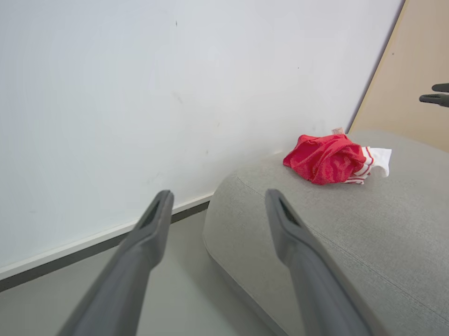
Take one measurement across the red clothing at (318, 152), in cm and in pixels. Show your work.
True size ~ 12.5 cm
Edge pixels: (298, 139), (351, 174)
Size in pixels = sqrt((351 - 298)**2 + (174 - 139)**2) = 64 px
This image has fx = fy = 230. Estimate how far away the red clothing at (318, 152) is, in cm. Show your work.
Depth = focal length * true size / size in pixels = 230 * 12.5 / 64 = 44.9 cm
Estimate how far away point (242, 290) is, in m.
0.54
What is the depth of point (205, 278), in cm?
64.6
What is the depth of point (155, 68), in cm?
51.7
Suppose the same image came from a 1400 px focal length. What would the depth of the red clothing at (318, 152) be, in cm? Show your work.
Depth = focal length * true size / size in pixels = 1400 * 12.5 / 64 = 273.4 cm
